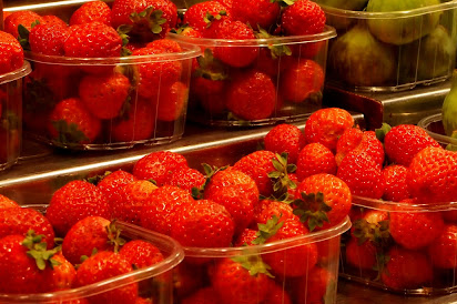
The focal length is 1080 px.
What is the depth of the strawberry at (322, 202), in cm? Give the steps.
Endpoints: (292, 203), (351, 203)
Physical size ≈ 9.2 cm
Apparent size = 351 - 292 = 59 px
Distance = focal length * physical size / apparent size = 1080 * 9.2 / 59 = 168.4 cm
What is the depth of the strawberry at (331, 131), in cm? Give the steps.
Endpoints: (304, 126), (353, 126)
Physical size ≈ 8.7 cm
Apparent size = 353 - 304 = 49 px
Distance = focal length * physical size / apparent size = 1080 * 8.7 / 49 = 191.8 cm
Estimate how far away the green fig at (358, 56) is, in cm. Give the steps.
Endpoints: (329, 57), (395, 57)
Physical size ≈ 13.9 cm
Apparent size = 395 - 329 = 66 px
Distance = focal length * physical size / apparent size = 1080 * 13.9 / 66 = 227.5 cm
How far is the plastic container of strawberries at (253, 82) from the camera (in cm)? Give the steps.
Endpoints: (172, 38), (334, 30)
Physical size ≈ 31.6 cm
Apparent size = sqrt((334 - 172)^2 + (38 - 30)^2) = 162 px
Distance = focal length * physical size / apparent size = 1080 * 31.6 / 162 = 210.7 cm
